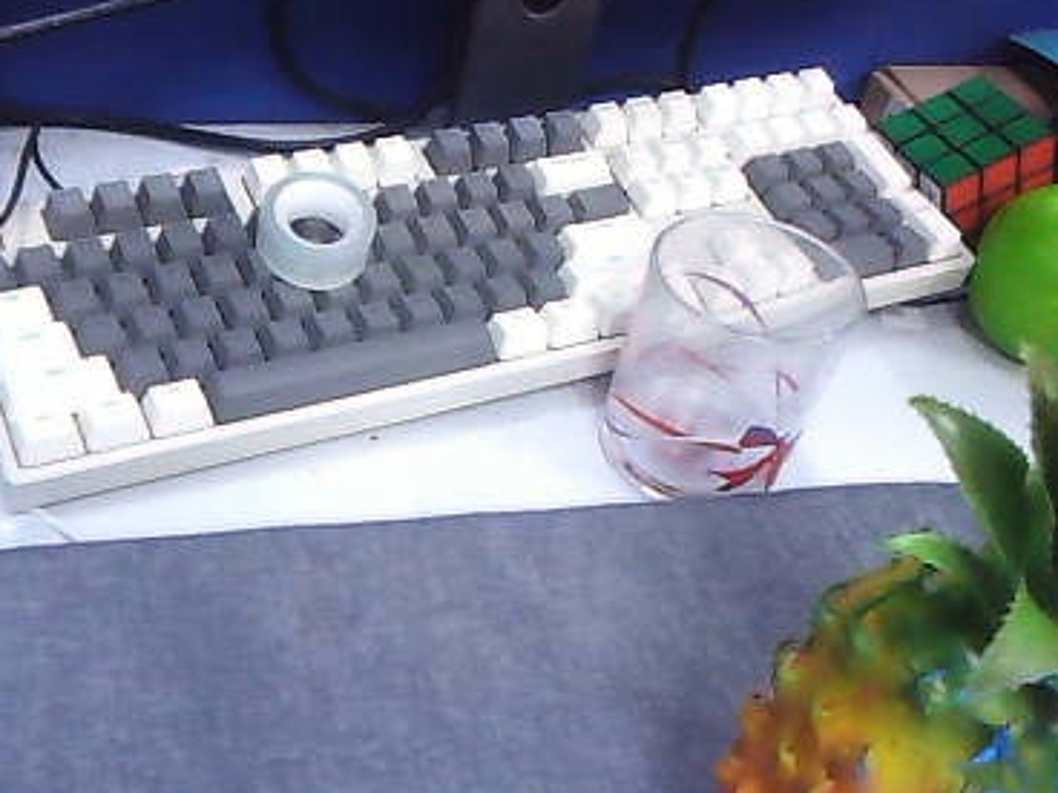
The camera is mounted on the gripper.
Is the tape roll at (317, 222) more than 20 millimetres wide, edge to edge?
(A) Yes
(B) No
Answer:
(A) Yes
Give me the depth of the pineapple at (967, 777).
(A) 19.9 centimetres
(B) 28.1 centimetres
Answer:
(B) 28.1 centimetres
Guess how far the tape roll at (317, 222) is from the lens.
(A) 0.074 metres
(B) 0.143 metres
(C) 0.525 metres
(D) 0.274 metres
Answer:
(C) 0.525 metres
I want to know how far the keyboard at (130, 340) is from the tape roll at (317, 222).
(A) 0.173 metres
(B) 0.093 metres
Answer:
(B) 0.093 metres
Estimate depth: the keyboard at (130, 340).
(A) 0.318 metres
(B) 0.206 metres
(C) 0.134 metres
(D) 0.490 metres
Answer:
(D) 0.490 metres
